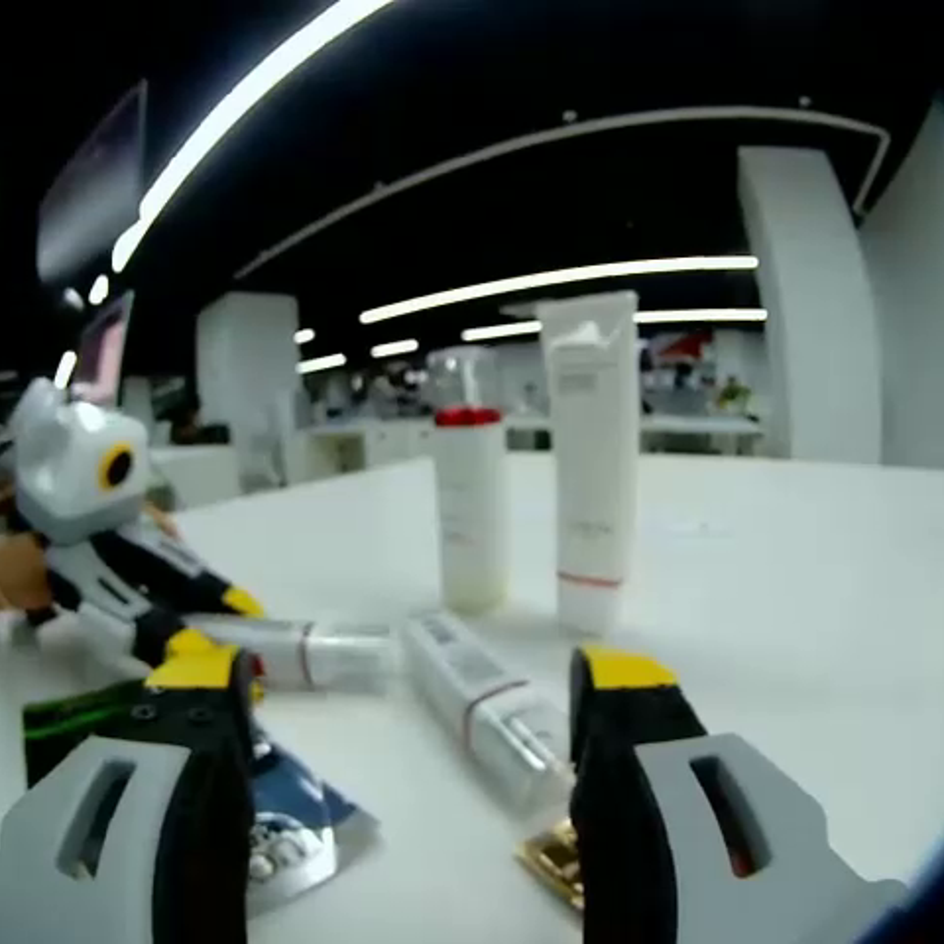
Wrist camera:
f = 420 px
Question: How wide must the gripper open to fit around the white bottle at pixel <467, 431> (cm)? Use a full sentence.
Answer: The white bottle at pixel <467, 431> is approximately 4.2 centimetres in width.

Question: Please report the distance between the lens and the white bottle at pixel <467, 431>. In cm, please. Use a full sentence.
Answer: The range from the camera to the white bottle at pixel <467, 431> is 24.1 centimetres.

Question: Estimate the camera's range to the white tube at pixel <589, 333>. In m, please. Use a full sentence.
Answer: From the lens, the white tube at pixel <589, 333> is about 0.194 metres away.

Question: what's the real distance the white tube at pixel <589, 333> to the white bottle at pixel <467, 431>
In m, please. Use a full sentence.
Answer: In the real scene, the white tube at pixel <589, 333> and the white bottle at pixel <467, 431> are separated by 0.089 metres, point to point.

